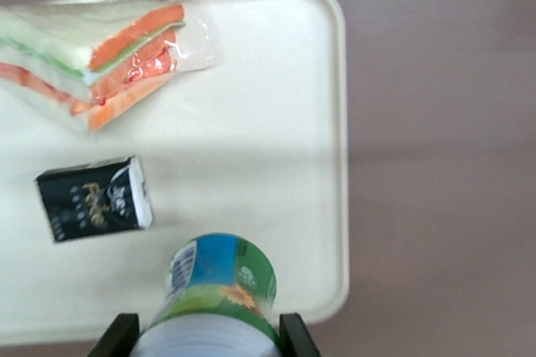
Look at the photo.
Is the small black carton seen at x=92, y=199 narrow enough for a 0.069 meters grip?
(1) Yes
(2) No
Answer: 1
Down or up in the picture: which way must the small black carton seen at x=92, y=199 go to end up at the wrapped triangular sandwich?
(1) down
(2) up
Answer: 2
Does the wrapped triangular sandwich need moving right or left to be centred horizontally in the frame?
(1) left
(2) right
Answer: 2
